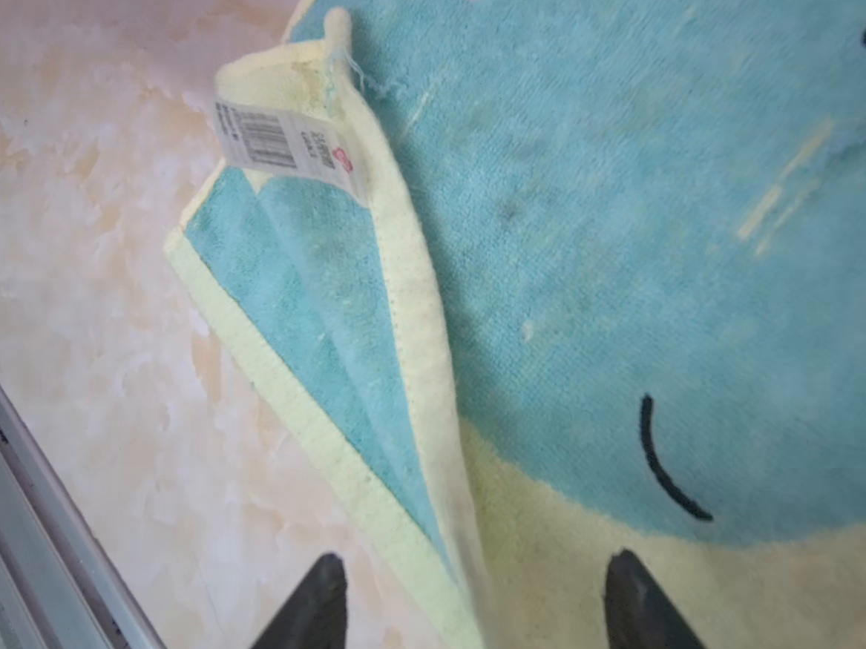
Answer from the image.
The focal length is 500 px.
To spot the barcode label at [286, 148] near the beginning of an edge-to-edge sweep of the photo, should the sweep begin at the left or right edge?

left

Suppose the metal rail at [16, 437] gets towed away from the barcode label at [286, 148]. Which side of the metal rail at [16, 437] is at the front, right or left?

left

